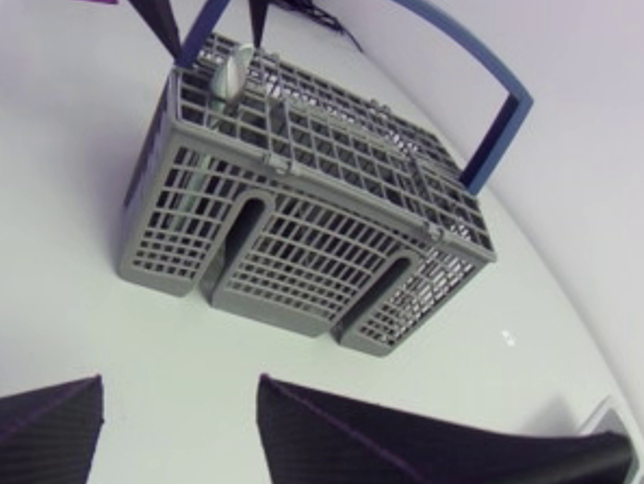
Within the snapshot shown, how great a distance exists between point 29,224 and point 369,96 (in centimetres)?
64.0

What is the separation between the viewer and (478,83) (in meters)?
0.828

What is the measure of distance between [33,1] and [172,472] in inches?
22.95

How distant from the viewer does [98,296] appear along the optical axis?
10.55 inches

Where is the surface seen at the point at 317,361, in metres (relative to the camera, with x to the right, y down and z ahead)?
(-0.001, 0.080, 0.330)

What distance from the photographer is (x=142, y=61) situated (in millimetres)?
500

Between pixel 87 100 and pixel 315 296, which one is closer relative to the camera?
pixel 315 296

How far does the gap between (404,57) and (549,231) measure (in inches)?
17.62

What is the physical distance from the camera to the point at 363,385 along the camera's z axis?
0.338 metres

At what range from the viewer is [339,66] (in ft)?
2.796

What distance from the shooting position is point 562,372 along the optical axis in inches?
20.95

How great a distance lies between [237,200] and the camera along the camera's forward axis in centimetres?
25.3

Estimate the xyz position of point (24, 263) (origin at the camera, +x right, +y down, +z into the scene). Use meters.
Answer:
(-0.173, 0.012, 0.252)

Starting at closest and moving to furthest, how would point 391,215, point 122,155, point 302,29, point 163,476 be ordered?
point 163,476, point 391,215, point 122,155, point 302,29

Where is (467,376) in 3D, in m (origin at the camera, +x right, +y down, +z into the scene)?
(0.134, 0.115, 0.415)

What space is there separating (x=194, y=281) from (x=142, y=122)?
0.655 feet

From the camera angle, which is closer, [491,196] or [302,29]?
[491,196]

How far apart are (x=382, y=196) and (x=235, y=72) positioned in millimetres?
104

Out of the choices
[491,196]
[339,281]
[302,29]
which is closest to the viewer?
[339,281]

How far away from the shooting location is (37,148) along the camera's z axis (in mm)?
323

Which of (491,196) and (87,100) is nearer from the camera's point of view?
(87,100)

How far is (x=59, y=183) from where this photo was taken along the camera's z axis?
312 mm

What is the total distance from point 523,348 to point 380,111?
1.006 feet
